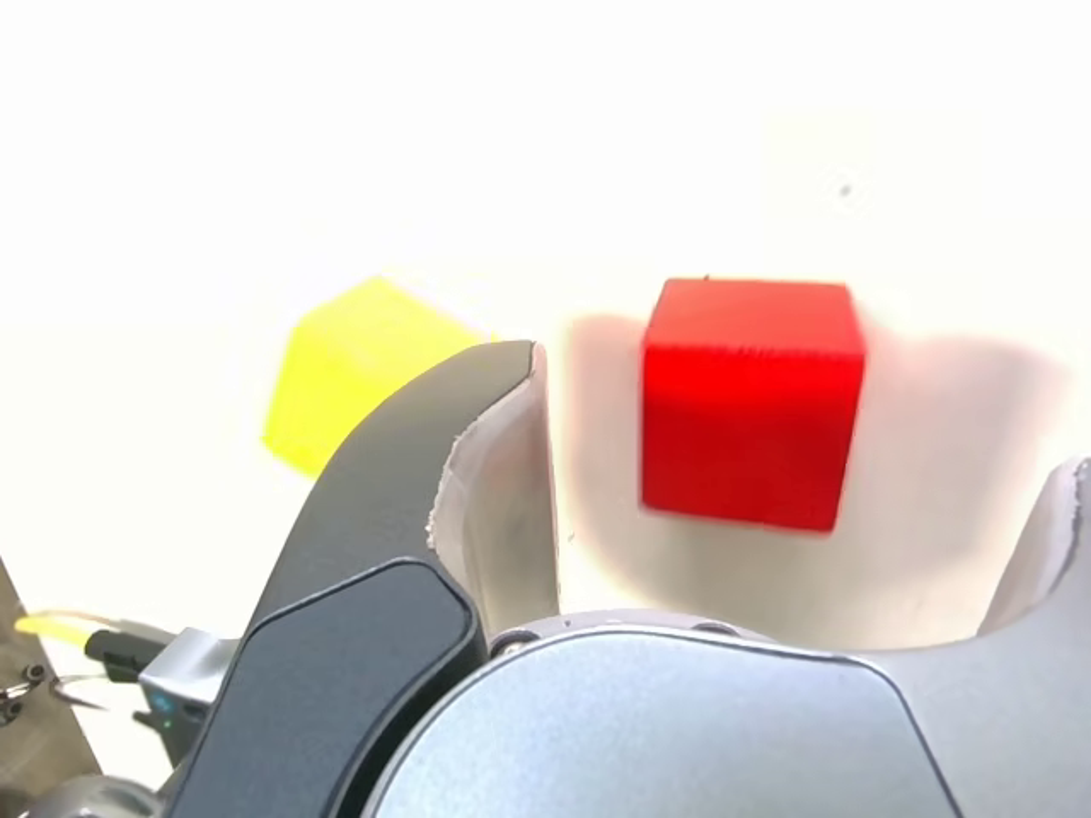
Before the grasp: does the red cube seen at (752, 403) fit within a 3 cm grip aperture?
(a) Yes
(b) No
b
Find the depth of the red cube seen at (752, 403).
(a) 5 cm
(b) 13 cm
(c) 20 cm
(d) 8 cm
b
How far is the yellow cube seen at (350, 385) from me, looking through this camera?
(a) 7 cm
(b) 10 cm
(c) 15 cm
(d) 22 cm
c
